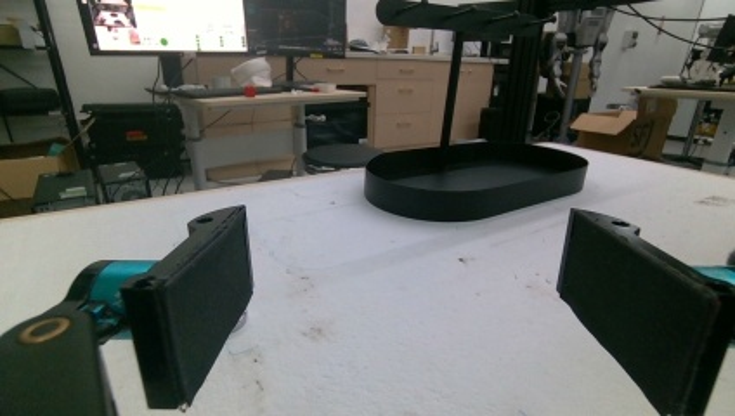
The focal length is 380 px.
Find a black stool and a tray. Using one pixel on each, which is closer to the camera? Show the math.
Black stool: at (328, 158), depth ≈ 132.0 cm
Tray: at (468, 195), depth ≈ 33.7 cm
Comparison: 33.7 < 132.0
Answer: tray
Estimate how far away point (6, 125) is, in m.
2.206
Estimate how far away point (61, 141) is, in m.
1.993
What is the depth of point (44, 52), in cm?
225.5
